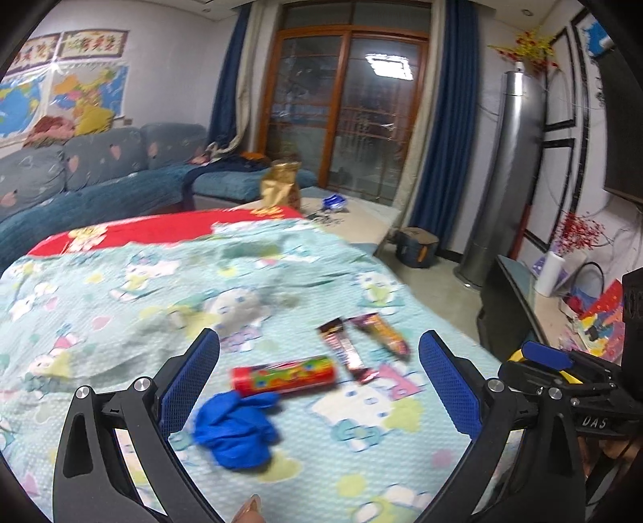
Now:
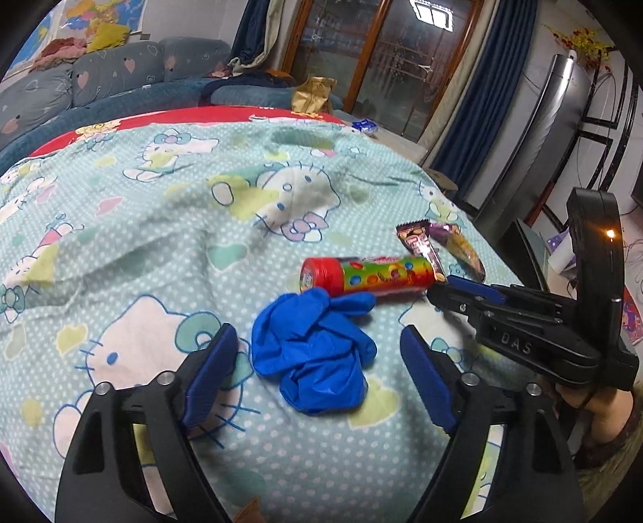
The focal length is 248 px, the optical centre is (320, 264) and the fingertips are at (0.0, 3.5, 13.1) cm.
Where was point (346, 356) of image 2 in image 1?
[247, 435]
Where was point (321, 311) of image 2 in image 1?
[230, 407]
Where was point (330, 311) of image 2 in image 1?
[241, 406]
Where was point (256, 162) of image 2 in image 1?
[207, 284]
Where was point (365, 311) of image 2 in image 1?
[270, 405]
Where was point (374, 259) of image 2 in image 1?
[280, 365]
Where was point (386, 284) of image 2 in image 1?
[290, 383]
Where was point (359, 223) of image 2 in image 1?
[289, 328]
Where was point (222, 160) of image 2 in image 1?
[181, 284]
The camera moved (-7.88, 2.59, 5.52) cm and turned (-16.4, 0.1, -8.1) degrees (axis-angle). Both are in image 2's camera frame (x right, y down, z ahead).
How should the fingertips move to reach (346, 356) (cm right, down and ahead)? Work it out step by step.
Match in image 1: (247, 435)
Lens distortion: too large to triangulate
Estimated depth ≈ 11.1 cm
Right of the camera ≈ 1.2 cm
Down from the camera ≈ 4.4 cm
Offset = (right, down, depth) - fingertips = (1.2, 4.4, 11.1) - (0.0, 3.5, 13.1) = (1.2, 0.9, -2.0) cm
Between the fingers? yes
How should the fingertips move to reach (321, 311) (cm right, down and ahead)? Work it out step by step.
Match in image 1: (230, 407)
Lens distortion: too large to triangulate
Estimated depth ≈ 11.9 cm
Right of the camera = (x - centre x) × depth / focal length = (321 - 320) × 11.9 / 248 = 0.0 cm
Down from the camera = (y - centre y) × depth / focal length = (311 - 264) × 11.9 / 248 = 2.3 cm
Offset = (right, down, depth) - fingertips = (0.0, 2.3, 11.9) - (0.0, 3.5, 13.1) = (0.0, -1.2, -1.2) cm
Between the fingers? maybe
